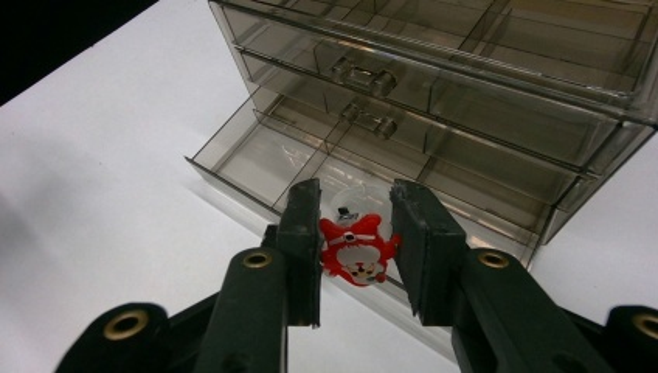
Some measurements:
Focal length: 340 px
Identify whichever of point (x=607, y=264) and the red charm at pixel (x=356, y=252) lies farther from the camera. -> Point (x=607, y=264).
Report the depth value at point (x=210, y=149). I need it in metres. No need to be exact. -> 0.25 m.
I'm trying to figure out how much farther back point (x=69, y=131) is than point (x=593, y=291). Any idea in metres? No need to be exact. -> 0.15 m.
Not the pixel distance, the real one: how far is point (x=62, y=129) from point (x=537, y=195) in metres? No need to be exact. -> 0.41 m.
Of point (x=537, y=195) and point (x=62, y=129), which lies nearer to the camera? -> Point (x=537, y=195).
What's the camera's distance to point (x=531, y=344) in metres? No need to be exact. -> 0.05 m.
